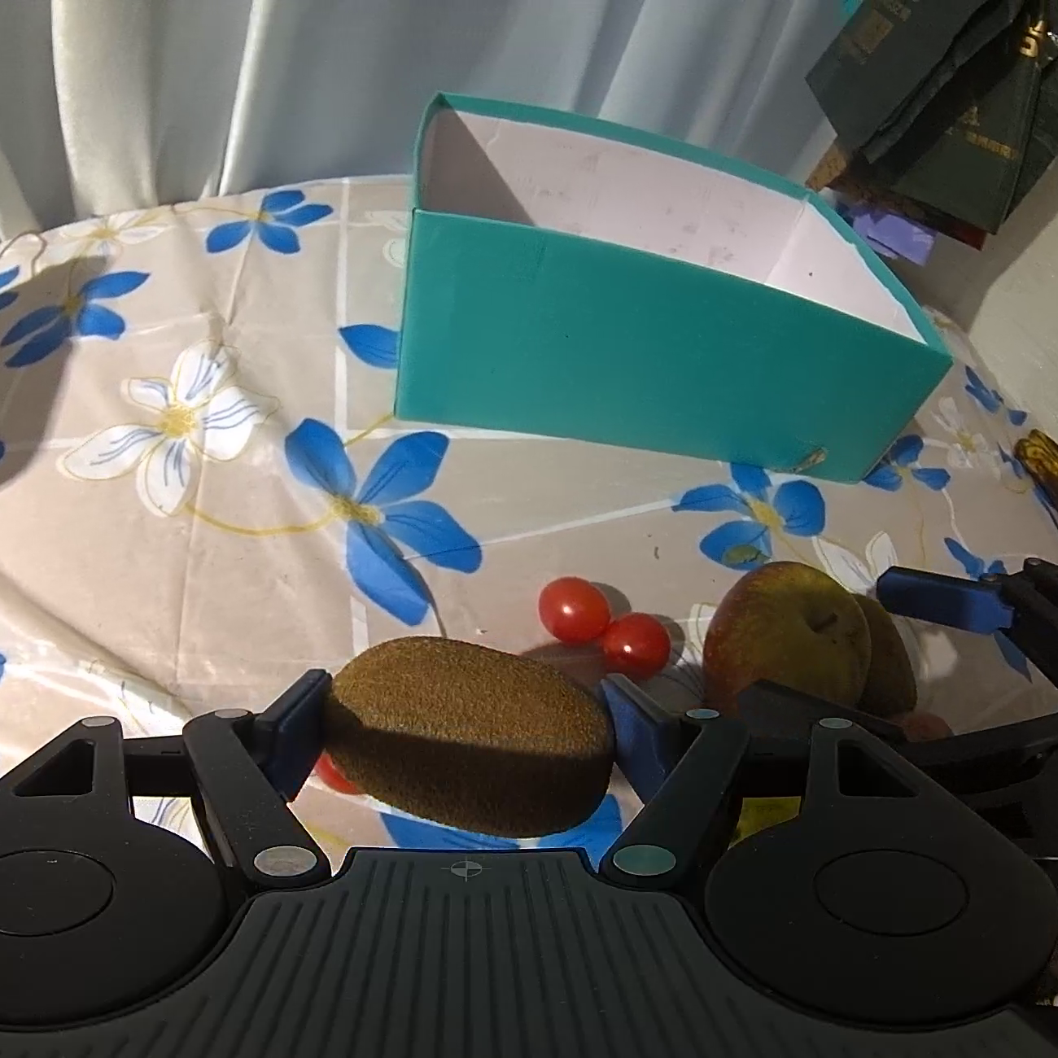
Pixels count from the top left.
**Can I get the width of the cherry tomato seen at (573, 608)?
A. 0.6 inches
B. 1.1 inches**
B. 1.1 inches

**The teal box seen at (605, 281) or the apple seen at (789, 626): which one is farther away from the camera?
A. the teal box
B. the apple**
A. the teal box

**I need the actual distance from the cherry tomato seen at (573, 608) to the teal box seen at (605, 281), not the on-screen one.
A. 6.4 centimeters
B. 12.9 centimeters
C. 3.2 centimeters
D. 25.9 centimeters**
B. 12.9 centimeters

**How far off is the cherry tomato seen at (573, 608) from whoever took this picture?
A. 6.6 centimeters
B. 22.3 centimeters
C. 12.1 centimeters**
B. 22.3 centimeters

